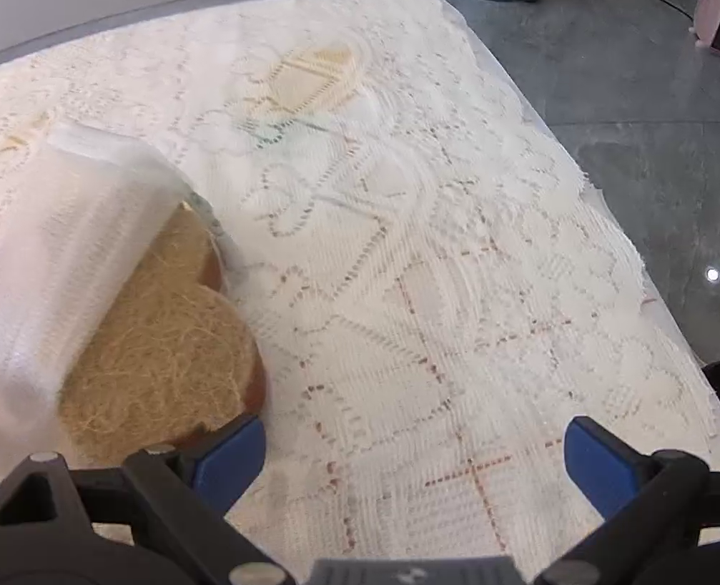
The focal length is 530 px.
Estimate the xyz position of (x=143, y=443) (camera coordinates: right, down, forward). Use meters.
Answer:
(-0.066, 0.045, 0.146)

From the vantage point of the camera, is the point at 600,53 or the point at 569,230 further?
the point at 600,53

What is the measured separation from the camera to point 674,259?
0.733 m

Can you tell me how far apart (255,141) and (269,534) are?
0.198 metres

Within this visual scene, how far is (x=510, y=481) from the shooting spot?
6.65 inches

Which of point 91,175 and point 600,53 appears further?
point 600,53

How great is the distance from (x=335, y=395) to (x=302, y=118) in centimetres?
16.6

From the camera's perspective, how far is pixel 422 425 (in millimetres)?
183

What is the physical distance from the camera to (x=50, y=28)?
1256 millimetres

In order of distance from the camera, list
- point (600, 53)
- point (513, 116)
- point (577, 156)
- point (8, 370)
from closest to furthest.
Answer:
1. point (8, 370)
2. point (513, 116)
3. point (577, 156)
4. point (600, 53)

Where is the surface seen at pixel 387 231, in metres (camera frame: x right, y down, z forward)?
(0.012, -0.027, 0.235)

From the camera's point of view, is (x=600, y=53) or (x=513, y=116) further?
(x=600, y=53)

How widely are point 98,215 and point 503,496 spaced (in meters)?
0.172

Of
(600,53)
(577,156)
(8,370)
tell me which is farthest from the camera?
(600,53)

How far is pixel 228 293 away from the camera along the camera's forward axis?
0.218m

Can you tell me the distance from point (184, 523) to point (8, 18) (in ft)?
5.712

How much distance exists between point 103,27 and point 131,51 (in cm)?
120.7

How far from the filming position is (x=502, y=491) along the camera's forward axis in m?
0.167

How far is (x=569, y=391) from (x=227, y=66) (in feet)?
0.937

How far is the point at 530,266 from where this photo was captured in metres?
0.223

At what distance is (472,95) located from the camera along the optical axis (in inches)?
11.78

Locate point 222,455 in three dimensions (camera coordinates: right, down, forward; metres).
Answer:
(-0.027, 0.031, 0.097)

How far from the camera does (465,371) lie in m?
0.195
